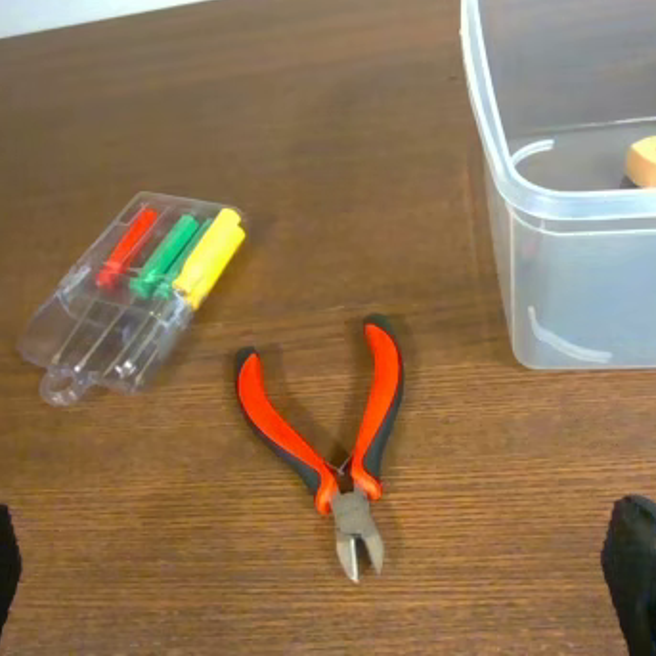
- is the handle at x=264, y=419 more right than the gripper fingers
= nope
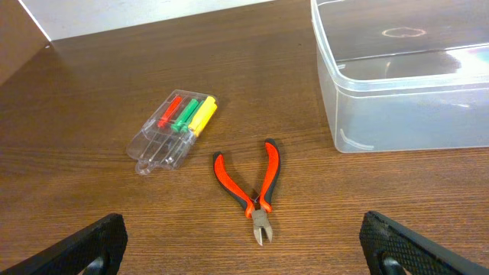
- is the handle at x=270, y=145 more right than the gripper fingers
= yep
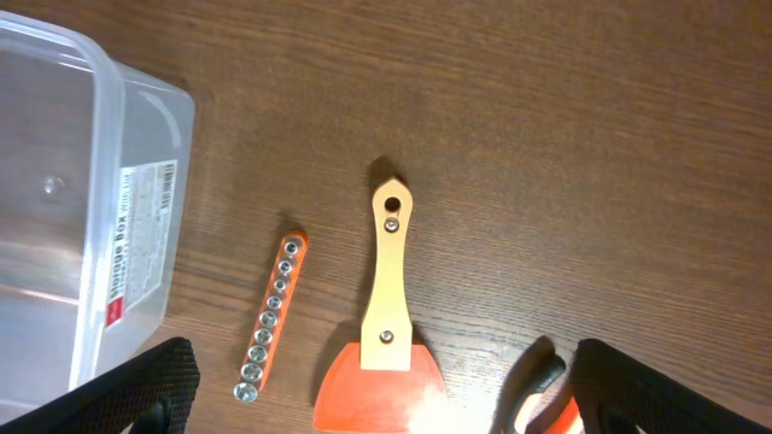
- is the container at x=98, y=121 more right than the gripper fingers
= nope
